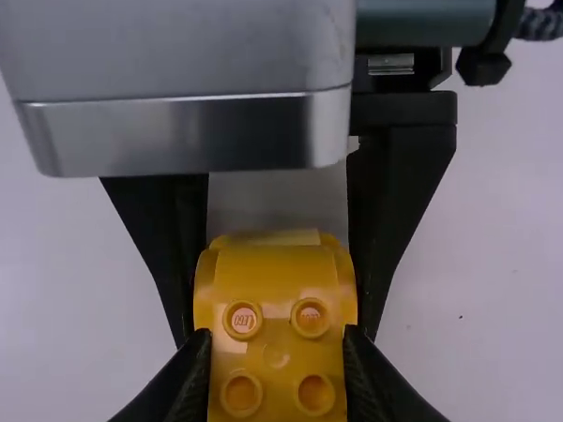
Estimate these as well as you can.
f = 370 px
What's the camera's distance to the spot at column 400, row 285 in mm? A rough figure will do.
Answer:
156
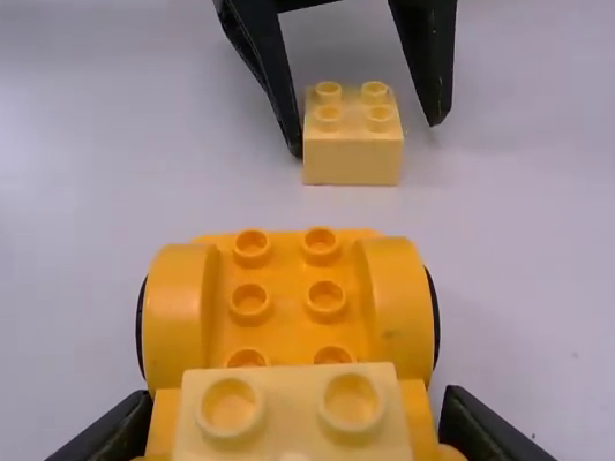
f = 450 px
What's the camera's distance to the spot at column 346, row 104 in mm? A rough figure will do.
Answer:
157
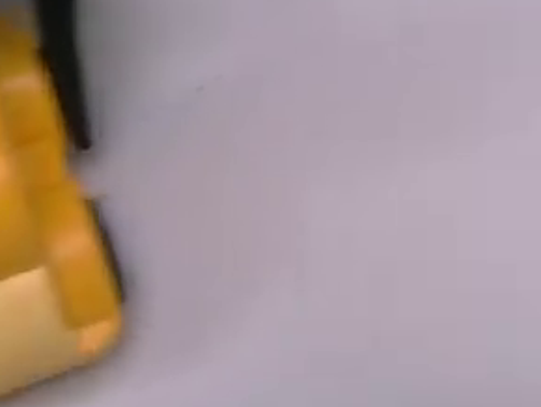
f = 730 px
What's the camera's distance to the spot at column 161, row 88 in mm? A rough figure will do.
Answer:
217
